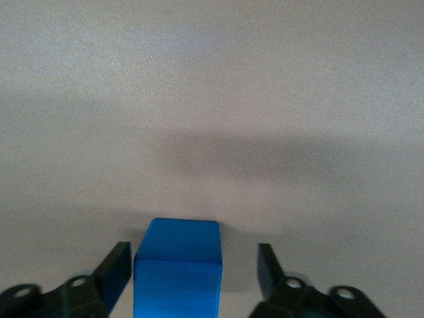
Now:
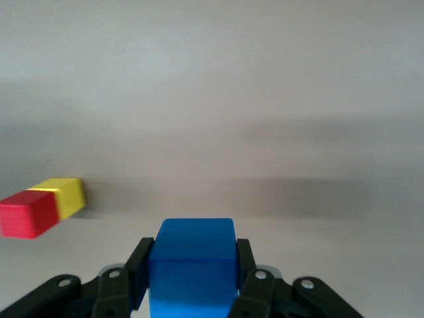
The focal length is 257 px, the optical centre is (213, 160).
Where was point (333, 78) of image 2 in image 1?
[124, 47]
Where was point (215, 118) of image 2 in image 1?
out of view
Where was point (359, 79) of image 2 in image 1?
[173, 59]
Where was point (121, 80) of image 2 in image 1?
out of view
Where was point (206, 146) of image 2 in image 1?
out of view
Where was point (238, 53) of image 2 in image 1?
out of view
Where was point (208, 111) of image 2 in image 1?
out of view
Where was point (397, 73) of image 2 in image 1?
[240, 59]
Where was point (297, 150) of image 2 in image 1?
[57, 180]
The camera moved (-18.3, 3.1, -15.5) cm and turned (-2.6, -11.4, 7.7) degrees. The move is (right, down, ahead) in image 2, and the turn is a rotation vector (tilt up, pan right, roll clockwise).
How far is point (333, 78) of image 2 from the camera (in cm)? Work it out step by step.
Same point in image 1: (124, 47)
Lens distortion: small
With the camera's turn undone = (124, 47) rotated by (2.6, 11.4, -7.7) degrees = (163, 48)
Parallax in x = 163 - 333 = -170 px
Pixels from centre = 163 - 213 = -50 px
Depth = (focal length · move right - pixels from centre · move ahead) / parallax = (257 · (-18.3) - (-50) · (-15.5)) / (-170) = (-4703.1 - 775) / (-170) = -5478.1 / (-170) = 32.2 cm
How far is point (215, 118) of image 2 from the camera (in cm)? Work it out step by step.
Same point in image 1: out of view, so can't triangulate
Depth by eye ≈ 35.1 cm
